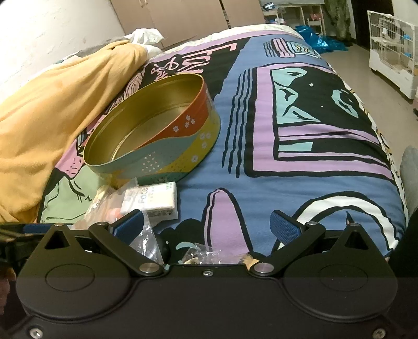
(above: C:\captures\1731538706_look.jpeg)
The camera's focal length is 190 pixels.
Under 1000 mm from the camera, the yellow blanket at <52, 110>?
Yes
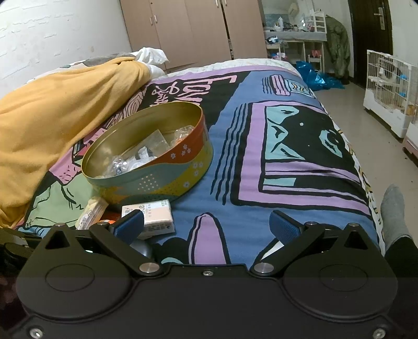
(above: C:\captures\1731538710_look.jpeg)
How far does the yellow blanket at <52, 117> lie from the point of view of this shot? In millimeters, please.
497 mm
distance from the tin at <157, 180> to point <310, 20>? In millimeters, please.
2817 mm
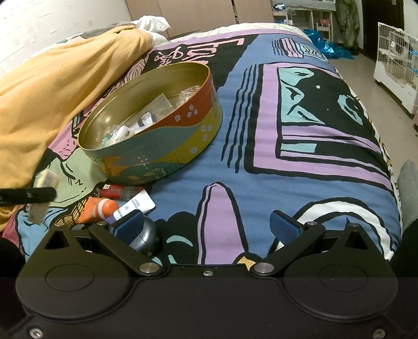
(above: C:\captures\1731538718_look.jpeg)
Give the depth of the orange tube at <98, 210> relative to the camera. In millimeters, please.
242 mm
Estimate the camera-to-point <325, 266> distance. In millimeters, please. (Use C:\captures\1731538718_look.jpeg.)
49 mm
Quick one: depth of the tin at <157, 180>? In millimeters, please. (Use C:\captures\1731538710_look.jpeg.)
287 mm
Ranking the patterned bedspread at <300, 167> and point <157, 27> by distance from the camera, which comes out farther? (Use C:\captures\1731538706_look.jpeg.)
Point <157, 27>
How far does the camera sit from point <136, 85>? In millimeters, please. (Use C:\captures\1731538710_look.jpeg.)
857 mm
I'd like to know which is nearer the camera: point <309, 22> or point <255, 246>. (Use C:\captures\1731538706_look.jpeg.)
Point <255, 246>
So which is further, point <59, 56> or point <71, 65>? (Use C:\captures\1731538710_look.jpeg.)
Point <59, 56>
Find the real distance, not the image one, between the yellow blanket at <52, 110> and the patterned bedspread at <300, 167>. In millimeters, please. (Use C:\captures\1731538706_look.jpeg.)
714 mm
